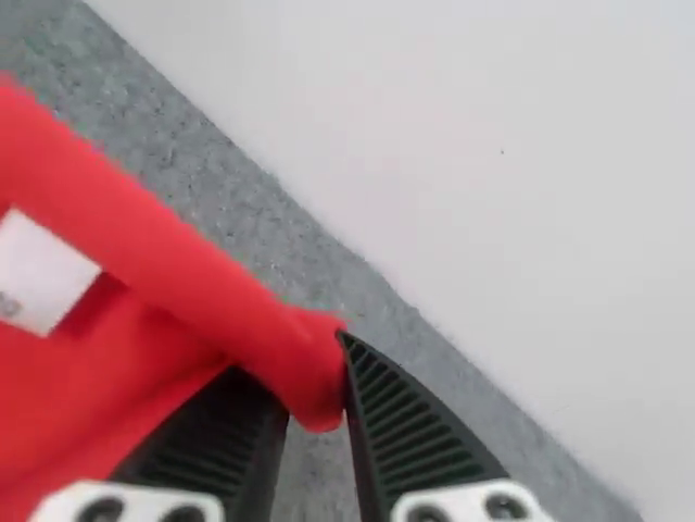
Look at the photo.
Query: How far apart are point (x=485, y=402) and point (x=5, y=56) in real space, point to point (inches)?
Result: 14.9 inches.
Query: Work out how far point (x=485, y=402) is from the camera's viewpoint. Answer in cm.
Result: 38.7 centimeters.
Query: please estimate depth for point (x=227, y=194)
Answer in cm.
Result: 29.9 centimeters.
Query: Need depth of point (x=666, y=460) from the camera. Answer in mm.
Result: 428 millimeters.
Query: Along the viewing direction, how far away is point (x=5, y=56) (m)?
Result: 0.239 meters.
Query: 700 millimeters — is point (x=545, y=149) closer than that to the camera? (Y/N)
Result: Y.
